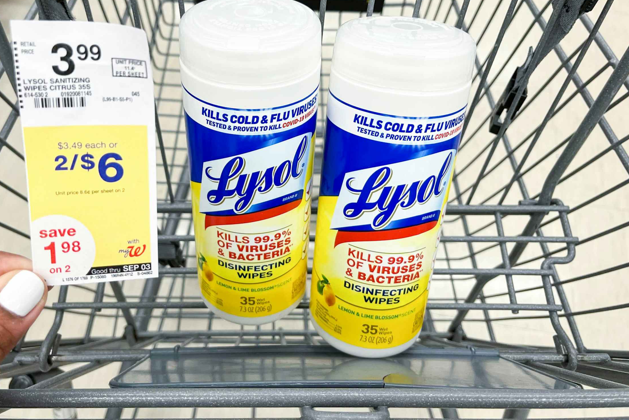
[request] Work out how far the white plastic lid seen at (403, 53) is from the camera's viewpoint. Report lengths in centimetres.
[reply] 37.4 centimetres.
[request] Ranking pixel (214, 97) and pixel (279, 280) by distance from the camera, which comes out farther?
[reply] Pixel (279, 280).
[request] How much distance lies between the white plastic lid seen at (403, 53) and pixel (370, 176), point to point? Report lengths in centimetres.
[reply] 8.1 centimetres.
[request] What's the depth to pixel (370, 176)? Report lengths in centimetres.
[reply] 41.5 centimetres.
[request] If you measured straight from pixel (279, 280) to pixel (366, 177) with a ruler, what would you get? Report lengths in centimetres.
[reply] 10.7 centimetres.
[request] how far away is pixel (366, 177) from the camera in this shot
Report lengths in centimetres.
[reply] 41.7 centimetres.
